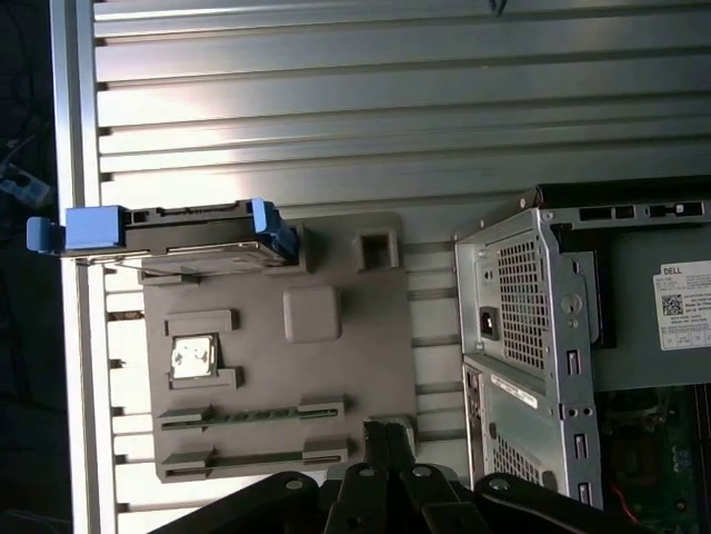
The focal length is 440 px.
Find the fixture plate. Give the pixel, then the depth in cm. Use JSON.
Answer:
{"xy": [334, 368], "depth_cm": 36.3}

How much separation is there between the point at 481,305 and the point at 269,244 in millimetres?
190

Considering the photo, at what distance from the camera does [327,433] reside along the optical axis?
36.1cm

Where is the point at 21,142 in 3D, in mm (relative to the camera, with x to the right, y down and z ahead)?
(-906, -352, 1178)

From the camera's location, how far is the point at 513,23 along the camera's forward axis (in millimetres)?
385

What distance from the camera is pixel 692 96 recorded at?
1.264 ft

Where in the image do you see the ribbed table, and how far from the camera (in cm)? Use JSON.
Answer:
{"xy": [389, 90], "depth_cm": 38.1}

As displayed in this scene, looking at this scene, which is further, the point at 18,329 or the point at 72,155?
the point at 18,329

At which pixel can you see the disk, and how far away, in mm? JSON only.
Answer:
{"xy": [190, 233], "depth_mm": 217}

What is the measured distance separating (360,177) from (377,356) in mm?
152

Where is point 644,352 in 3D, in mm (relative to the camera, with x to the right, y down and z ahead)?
(143, 39, 215)

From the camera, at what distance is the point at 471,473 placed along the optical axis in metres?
0.357

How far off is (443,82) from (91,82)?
305 millimetres

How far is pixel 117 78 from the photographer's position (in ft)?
1.237

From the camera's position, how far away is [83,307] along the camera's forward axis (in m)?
0.370

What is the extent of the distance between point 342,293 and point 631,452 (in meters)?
0.267

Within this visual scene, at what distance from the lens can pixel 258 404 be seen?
36.1 cm

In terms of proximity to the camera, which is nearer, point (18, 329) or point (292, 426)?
point (292, 426)

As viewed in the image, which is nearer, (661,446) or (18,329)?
(661,446)

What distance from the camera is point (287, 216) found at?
0.375 meters
